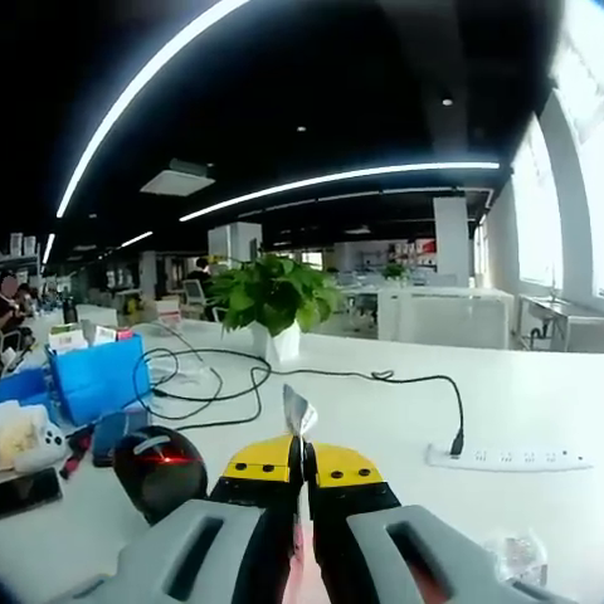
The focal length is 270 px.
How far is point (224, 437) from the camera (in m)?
0.39
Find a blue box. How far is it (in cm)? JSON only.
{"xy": [92, 376], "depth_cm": 37.1}
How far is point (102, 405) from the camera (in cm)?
38.2
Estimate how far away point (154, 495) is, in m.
0.16
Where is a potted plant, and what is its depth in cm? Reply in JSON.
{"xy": [274, 295], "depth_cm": 67.4}
